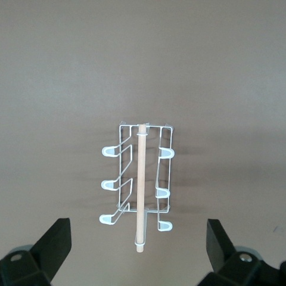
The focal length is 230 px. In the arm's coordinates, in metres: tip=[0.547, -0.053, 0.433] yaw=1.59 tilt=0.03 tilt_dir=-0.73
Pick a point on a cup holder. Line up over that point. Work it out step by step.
Cup holder: pixel (138, 185)
Where the gripper would land: (152, 151)
Offset right in the picture ≈ -0.023 m
Offset up in the picture ≈ -0.040 m
Picture right, in the arm's axes = (cos(yaw), sin(yaw)) = (cos(1.59), sin(1.59)) = (-0.019, 1.000)
Picture up, in the arm's axes = (-sin(yaw), cos(yaw)) = (-1.000, -0.019)
Move = offset right × picture right + offset up × picture up = -0.023 × (-0.019, 1.000) + (-0.040) × (-1.000, -0.019) = (0.040, -0.022) m
New position = tip + move = (0.547, -0.053) + (0.040, -0.022) = (0.587, -0.075) m
Length of the move = √(0.040² + (-0.022)²) = 0.046 m
Lined up already (within 0.02 m)? 0.046 ≥ 0.02, so no
